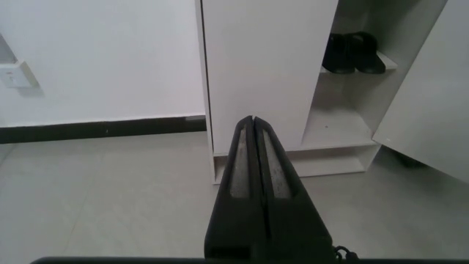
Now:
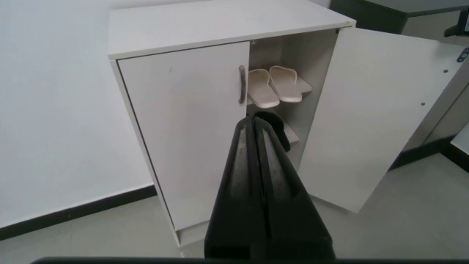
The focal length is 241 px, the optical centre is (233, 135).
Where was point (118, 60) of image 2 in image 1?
out of view
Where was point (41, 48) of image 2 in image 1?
out of view
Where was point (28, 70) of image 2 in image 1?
out of view
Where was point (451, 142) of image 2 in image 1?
out of view
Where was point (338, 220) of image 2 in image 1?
[432, 199]
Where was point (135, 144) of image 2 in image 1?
[187, 51]
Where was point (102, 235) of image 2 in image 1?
[135, 157]
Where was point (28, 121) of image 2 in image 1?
out of view
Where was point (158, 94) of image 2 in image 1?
out of view
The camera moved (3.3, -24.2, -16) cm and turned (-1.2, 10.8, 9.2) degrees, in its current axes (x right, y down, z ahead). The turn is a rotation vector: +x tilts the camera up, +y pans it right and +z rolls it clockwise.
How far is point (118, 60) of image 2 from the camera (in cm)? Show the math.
Match in image 1: out of view, so can't triangulate
Depth by eye: about 34.9 cm
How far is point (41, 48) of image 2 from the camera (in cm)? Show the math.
Match in image 1: out of view, so can't triangulate
Depth by eye: about 52.9 cm
